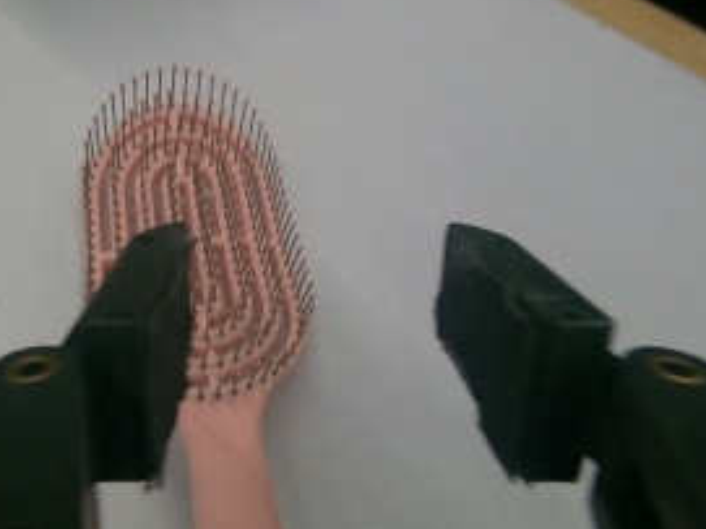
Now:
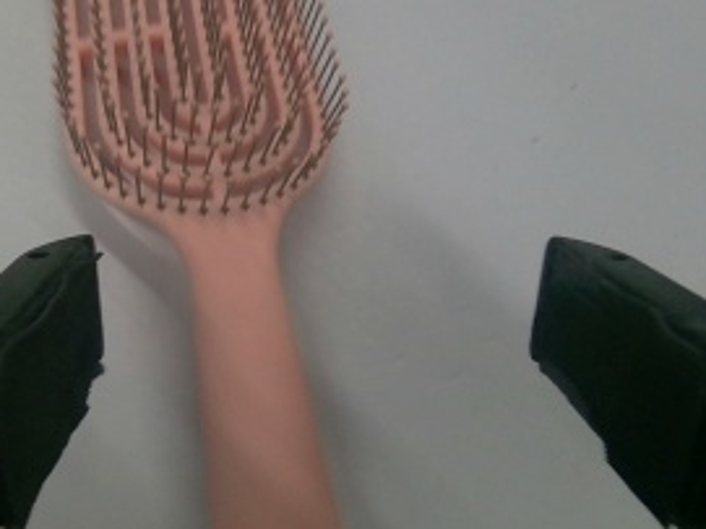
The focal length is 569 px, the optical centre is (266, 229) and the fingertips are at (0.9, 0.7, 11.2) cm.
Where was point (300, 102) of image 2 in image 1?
[280, 299]
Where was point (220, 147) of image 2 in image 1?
[214, 341]
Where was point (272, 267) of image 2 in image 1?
[257, 443]
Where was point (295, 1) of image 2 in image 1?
[274, 215]
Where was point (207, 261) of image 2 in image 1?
[202, 441]
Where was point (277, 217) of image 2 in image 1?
[261, 400]
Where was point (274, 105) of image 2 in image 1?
[259, 303]
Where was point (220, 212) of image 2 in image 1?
[213, 397]
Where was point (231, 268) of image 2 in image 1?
[223, 446]
